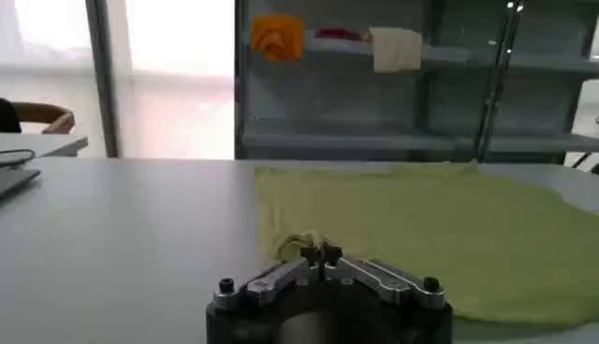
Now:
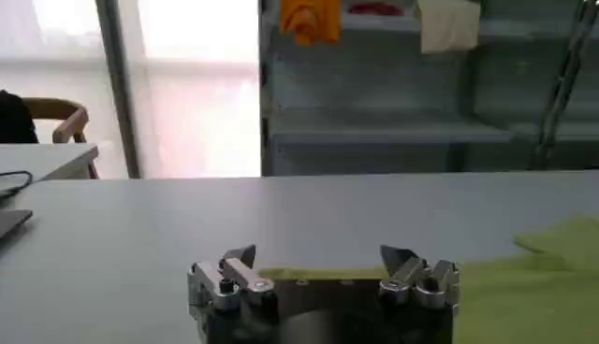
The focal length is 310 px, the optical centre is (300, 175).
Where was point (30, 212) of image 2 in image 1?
[37, 171]
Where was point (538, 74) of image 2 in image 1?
[481, 95]
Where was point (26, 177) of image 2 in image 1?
[30, 153]
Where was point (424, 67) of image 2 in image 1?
[384, 86]
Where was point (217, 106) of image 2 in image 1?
[197, 115]
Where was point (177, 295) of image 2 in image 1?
[151, 217]
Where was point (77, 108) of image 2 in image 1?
[64, 113]
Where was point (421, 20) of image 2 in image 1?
[373, 44]
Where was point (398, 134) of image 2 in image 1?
[355, 141]
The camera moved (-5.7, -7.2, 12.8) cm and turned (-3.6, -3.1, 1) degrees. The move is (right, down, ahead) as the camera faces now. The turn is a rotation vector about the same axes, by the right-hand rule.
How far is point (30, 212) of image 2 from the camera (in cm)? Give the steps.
In image 1: (37, 171)
Lens distortion: small
Corrected for the turn = (37, 171) rotated by (3.6, 3.1, -1) degrees = (64, 156)
Parallax in y = 156 - 212 = -56 px
Pixels from centre = 156 - 175 = -19 px
Depth = (focal length · move down - pixels from centre · move ahead) / parallax = (310 · (-7.2) - (-19) · 12.8) / (-56) = (-2232 - (-243.2)) / (-56) = -1988.8 / (-56) = 35.5 cm
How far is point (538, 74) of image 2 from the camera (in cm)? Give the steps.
In image 1: (481, 95)
Lens distortion: small
Corrected for the turn = (481, 95) rotated by (3.6, 3.1, -1) degrees = (506, 67)
Parallax in x = 506 - 538 = -32 px
Pixels from centre = 506 - 300 = 206 px
Depth = (focal length · move right - pixels from centre · move ahead) / parallax = (310 · (-5.7) - 206 · 12.8) / (-32) = (-1767 - 2636.8) / (-32) = -4403.8 / (-32) = 137.6 cm
